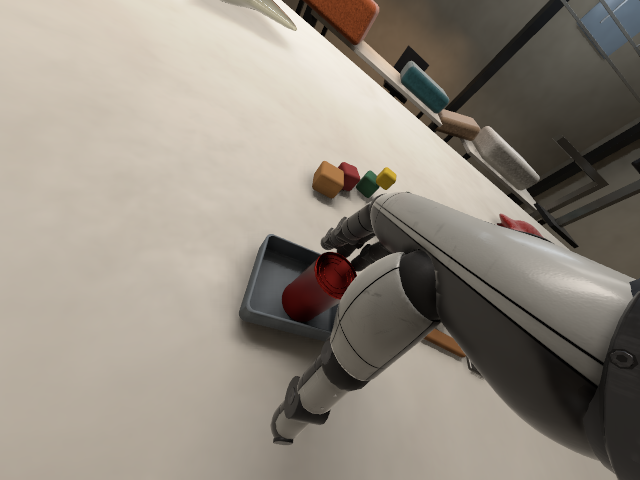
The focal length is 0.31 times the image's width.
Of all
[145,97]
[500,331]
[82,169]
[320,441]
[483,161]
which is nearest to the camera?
[500,331]

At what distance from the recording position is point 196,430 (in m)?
0.213

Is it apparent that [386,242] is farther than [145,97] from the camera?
No

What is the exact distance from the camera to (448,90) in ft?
16.089

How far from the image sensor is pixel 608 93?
14.370 ft

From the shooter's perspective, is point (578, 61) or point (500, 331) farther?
point (578, 61)

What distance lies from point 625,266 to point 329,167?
582.2cm

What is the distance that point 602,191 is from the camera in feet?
14.389

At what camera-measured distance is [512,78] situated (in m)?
4.542

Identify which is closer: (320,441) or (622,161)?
(320,441)

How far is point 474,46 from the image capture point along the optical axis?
14.279 ft

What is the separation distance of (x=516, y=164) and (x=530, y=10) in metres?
3.234

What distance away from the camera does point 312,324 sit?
0.328 metres

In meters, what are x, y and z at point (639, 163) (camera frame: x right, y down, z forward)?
(2.697, -0.646, 1.892)

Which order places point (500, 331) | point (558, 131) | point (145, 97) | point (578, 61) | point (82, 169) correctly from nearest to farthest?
point (500, 331) < point (82, 169) < point (145, 97) < point (578, 61) < point (558, 131)

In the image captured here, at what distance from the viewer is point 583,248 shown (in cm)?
417.9

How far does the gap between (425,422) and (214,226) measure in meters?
0.438

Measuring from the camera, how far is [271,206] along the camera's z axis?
0.415 m

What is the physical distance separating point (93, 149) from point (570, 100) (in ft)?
24.324

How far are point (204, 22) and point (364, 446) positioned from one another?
1.064 m

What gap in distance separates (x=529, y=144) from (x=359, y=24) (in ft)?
17.472

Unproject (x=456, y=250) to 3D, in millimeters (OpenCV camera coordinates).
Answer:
(52, 4, 85)

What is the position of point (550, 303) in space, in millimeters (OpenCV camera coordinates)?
(61, 17, 60)
